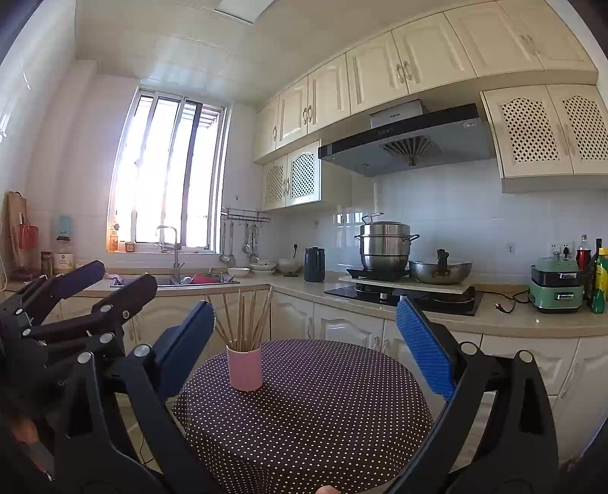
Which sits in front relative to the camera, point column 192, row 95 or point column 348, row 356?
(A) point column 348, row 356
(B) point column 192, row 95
(A) point column 348, row 356

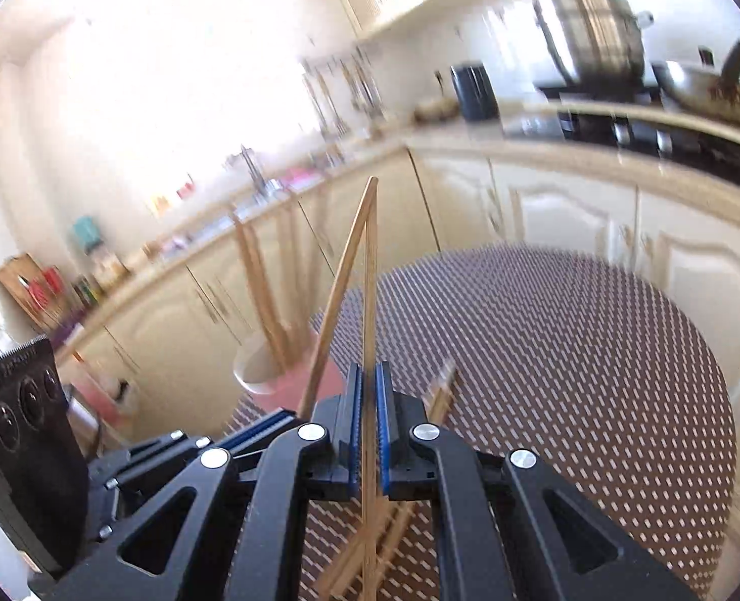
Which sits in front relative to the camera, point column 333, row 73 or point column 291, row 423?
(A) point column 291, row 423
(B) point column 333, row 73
(A) point column 291, row 423

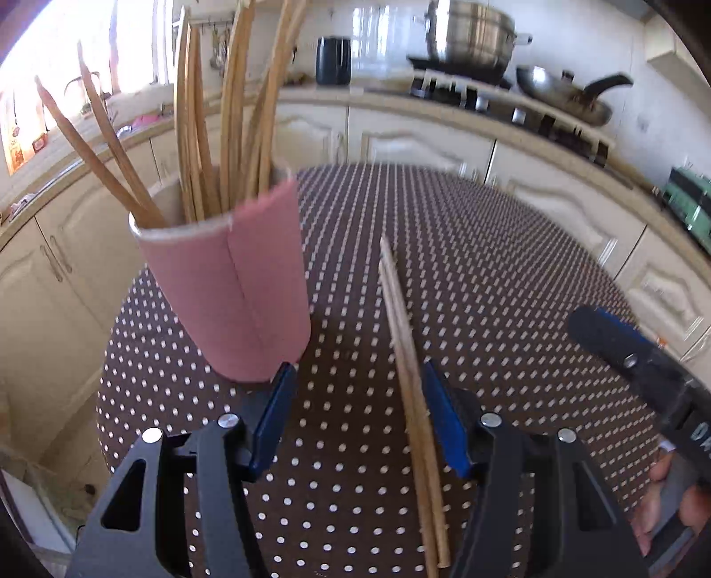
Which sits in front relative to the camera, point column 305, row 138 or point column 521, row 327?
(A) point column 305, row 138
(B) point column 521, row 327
(B) point column 521, row 327

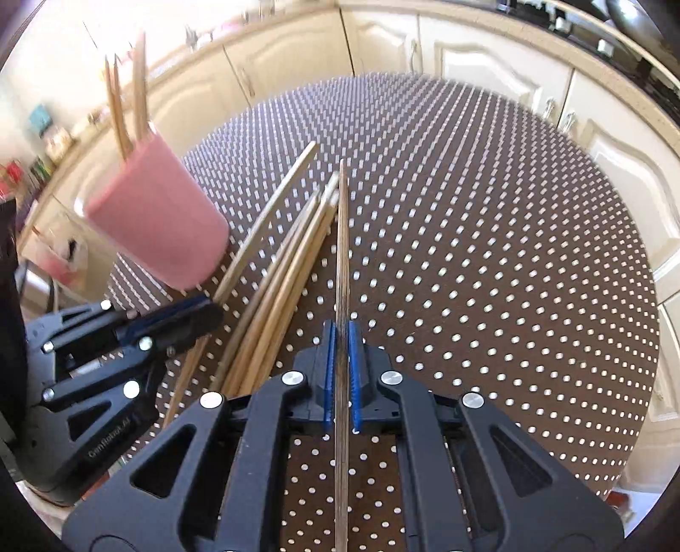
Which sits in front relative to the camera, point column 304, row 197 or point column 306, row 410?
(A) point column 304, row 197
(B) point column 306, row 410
(B) point column 306, row 410

